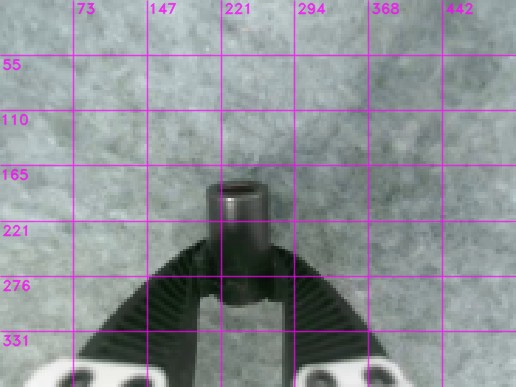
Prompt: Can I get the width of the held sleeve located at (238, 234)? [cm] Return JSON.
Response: {"result_cm": 1.9}

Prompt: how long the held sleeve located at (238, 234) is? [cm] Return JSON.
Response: {"result_cm": 3.8}

